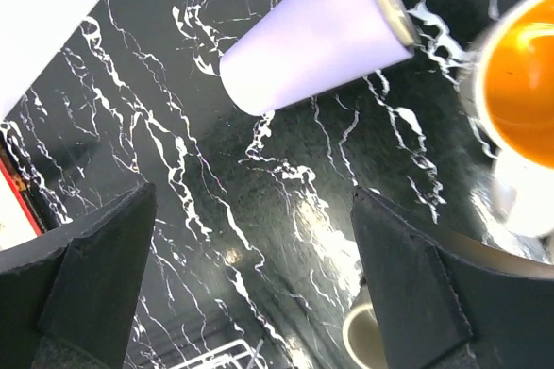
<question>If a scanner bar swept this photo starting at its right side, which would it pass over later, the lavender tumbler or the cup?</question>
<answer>the lavender tumbler</answer>
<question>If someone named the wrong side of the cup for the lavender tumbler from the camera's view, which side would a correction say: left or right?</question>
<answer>left</answer>
